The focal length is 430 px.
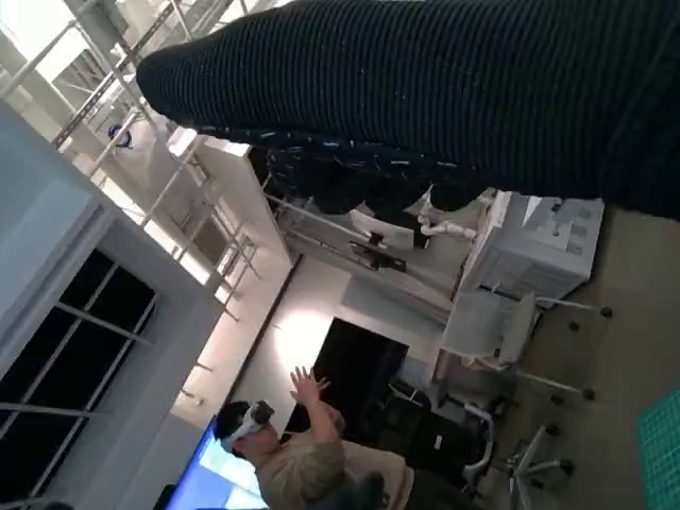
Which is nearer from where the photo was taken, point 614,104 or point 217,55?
point 614,104

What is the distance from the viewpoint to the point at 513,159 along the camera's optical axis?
71 mm

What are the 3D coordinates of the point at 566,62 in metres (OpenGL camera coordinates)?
(0.034, 0.028, -0.063)

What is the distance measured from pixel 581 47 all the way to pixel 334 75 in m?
0.039

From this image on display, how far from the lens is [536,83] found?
0.065 metres

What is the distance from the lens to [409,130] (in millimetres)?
76

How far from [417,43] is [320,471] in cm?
150.1

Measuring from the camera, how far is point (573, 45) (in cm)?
6.2

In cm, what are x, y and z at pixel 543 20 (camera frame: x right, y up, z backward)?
(3.1, 3.5, -6.5)

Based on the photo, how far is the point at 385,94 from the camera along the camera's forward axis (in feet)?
0.246

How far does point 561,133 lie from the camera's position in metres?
0.065

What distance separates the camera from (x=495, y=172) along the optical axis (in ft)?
0.242

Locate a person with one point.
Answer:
(288, 458)

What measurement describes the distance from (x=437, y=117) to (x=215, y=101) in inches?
1.84

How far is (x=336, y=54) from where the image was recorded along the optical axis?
3.02 inches
